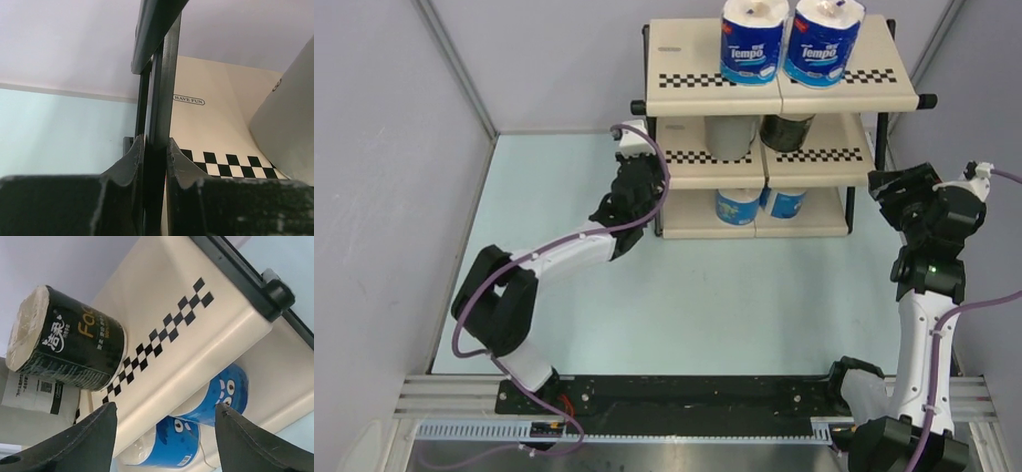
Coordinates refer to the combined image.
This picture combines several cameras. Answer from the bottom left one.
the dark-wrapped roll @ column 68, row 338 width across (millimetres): 90
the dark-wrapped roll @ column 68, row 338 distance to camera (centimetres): 28
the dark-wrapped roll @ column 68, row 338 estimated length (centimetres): 13
